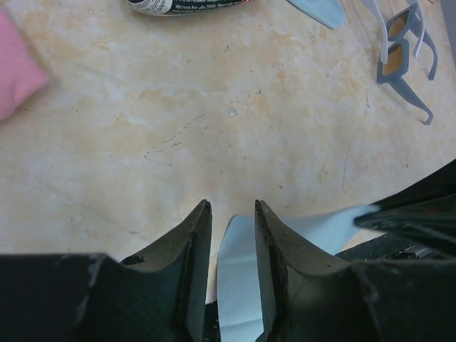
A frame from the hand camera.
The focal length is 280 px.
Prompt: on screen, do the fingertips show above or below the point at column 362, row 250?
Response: above

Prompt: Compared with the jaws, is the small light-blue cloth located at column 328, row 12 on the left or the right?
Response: right

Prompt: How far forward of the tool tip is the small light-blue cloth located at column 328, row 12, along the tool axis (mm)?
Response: about 313 mm

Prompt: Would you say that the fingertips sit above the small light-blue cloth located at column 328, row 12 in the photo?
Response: no

